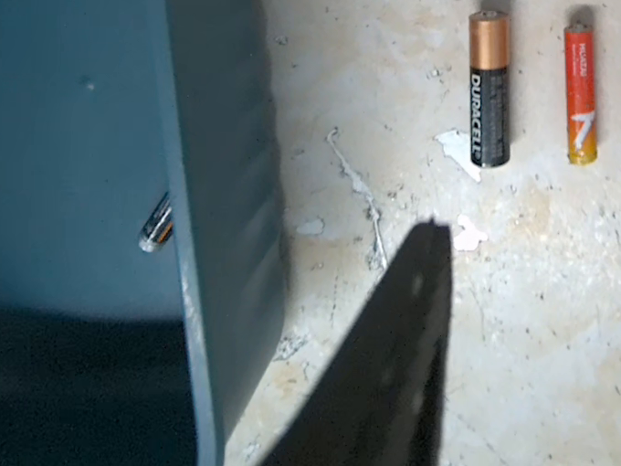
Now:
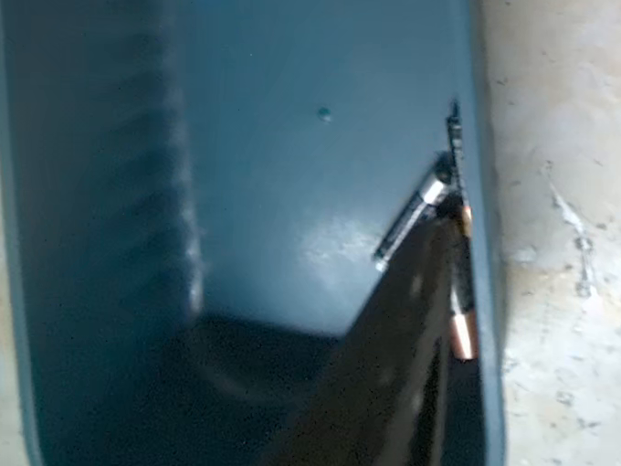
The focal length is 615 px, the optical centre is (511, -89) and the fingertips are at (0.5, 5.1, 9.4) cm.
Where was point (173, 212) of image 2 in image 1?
out of view
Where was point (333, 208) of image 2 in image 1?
[100, 184]
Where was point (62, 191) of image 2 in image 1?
out of view
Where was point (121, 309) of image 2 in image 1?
out of view
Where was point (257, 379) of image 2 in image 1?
[19, 369]
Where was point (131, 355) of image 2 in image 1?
out of view
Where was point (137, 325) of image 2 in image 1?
out of view
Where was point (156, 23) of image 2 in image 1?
out of view
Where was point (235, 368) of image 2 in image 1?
out of view
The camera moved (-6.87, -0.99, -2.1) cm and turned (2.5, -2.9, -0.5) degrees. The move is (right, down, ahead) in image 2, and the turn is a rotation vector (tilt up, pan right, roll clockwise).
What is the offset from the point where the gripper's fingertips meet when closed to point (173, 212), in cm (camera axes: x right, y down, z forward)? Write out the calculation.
Same point in image 1: out of view, so can't triangulate
Depth by eye ≈ 25.7 cm
Right of the camera ≈ -14.2 cm
Down from the camera ≈ 11.8 cm
From the fingertips = (right, down, depth) - fingertips = (-14.2, 11.8, 25.7) - (0.5, 5.1, 9.4) = (-14.7, 6.7, 16.3) cm
Between the fingers? no
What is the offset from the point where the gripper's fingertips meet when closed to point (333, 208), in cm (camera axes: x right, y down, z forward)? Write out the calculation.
Same point in image 1: (100, 184)
Lens distortion: small
With the camera's turn undone = (100, 184) rotated by (-2.5, 2.9, 0.5) degrees = (134, 204)
Disparity in x = 134 - 333 = -199 px
Pixels from centre = 134 - 511 = -377 px
Depth = (focal length · move right - pixels from centre · move ahead) / disparity = (615 · (-6.87) - (-377) · (-2.1)) / (-199) = (-4225.05 - 791.7) / (-199) = -5016.75 / (-199) = 25.2 cm
Right of the camera ≈ -7.4 cm
Down from the camera ≈ 11.4 cm
From the fingertips = (right, down, depth) - fingertips = (-7.4, 11.4, 25.2) - (0.5, 5.1, 9.4) = (-7.9, 6.3, 15.8) cm
Between the fingers? no
